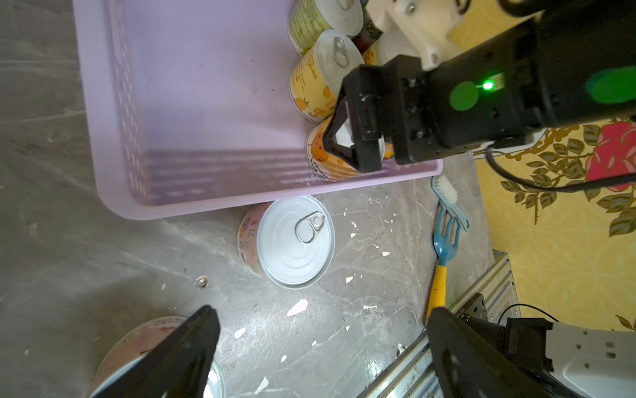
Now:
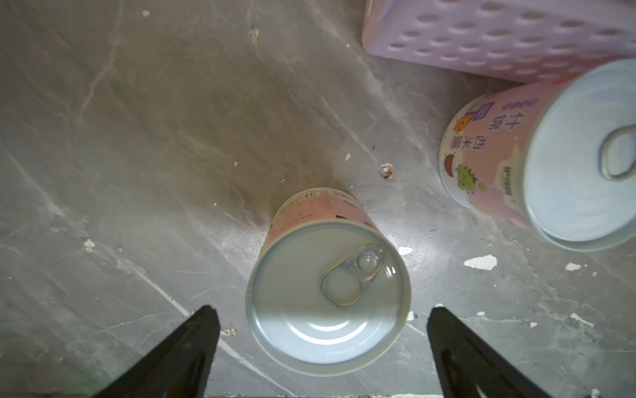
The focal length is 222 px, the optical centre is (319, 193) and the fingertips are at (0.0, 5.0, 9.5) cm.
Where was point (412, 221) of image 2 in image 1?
[237, 307]
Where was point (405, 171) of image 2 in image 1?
[218, 274]
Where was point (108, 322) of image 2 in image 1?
out of view
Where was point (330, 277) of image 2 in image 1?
out of view
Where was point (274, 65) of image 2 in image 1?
[62, 245]
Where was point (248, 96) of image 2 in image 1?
[33, 281]
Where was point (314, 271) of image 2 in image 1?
out of view
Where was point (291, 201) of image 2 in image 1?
[109, 354]
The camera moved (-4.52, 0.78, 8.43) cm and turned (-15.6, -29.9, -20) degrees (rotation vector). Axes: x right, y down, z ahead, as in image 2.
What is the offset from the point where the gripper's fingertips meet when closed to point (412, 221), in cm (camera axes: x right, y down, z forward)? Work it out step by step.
Same point in image 1: (237, 307)
Lens distortion: small
With the camera's turn undone = (237, 307) rotated by (15.6, 29.9, 20) degrees = (338, 223)
Parallax in x = 338 − 412 = -74 px
Pixels from centre = 338 − 319 = 19 px
Depth = (focal length × move right − pixels from centre × move ahead) / parallax = (222 × (-4.52) − 19 × 8.43) / (-74) = (-1003.44 − 160.17) / (-74) = -1163.61 / (-74) = 15.7 cm
Right of the camera = (x − centre x) × depth / focal length = (412 − 319) × 15.7 / 222 = 6.6 cm
Down from the camera = (y − centre y) × depth / focal length = (221 − 193) × 15.7 / 222 = 2.0 cm
From the fingertips = (right, down, depth) − fingertips = (6.6, 2.0, 15.7) − (0.0, 5.0, 9.5) = (6.6, -3.0, 6.2) cm
Between the fingers? no
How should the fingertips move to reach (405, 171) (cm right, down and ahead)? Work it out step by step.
Same point in image 1: (218, 274)
Lens distortion: small
With the camera's turn undone = (218, 274) rotated by (15.6, 29.9, 20) degrees = (332, 191)
Parallax in x = 332 − 405 = -73 px
Pixels from centre = 332 − 319 = 13 px
Depth = (focal length × move right − pixels from centre × move ahead) / parallax = (222 × (-4.52) − 13 × 8.43) / (-73) = (-1003.44 − 109.59) / (-73) = -1113.03 / (-73) = 15.2 cm
Right of the camera = (x − centre x) × depth / focal length = (405 − 319) × 15.2 / 222 = 5.9 cm
Down from the camera = (y − centre y) × depth / focal length = (171 − 193) × 15.2 / 222 = -1.5 cm
From the fingertips = (right, down, depth) − fingertips = (5.9, -1.5, 15.2) − (0.0, 5.0, 9.5) = (5.9, -6.5, 5.7) cm
Between the fingers? no
